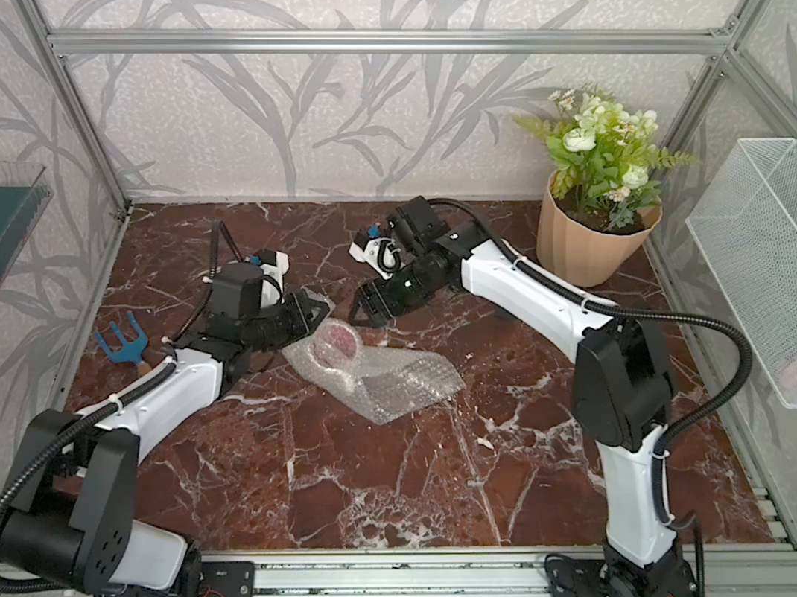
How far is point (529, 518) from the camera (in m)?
0.817
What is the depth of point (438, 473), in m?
0.860
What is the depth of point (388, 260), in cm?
83.1
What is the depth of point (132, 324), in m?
1.027
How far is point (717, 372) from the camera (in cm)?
101.8
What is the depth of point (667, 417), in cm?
57.1
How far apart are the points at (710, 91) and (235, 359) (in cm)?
97.5
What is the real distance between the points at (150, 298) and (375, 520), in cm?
59.1
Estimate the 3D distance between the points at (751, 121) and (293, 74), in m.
0.815
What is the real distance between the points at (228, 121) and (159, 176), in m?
0.228
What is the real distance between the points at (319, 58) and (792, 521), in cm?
109.1
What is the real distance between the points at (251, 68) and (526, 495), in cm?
86.5
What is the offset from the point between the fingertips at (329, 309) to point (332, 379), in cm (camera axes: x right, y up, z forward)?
0.5, -11.4, 0.5
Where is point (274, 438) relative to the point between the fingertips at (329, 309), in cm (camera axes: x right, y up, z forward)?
-9.0, -21.2, 1.1
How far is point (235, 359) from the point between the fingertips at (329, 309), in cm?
24.2
